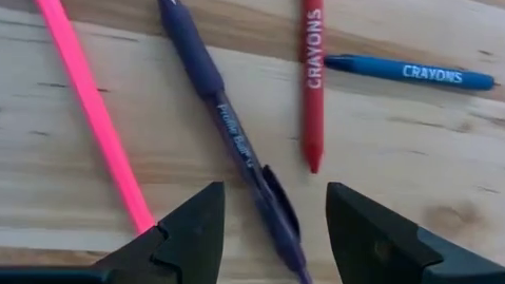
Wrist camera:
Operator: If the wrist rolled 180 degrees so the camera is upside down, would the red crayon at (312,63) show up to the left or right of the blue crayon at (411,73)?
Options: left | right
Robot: right
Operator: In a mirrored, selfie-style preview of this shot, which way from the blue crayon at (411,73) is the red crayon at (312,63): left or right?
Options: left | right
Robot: right
